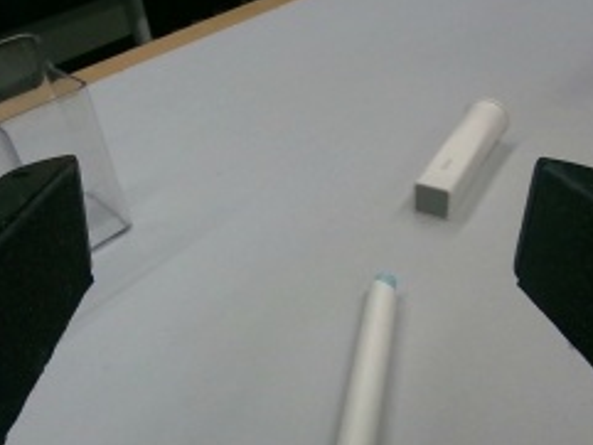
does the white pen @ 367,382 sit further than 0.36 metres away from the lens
no

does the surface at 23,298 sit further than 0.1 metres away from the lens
no

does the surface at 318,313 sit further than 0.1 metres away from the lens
yes

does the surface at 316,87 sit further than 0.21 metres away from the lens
yes

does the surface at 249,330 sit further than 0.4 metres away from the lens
no

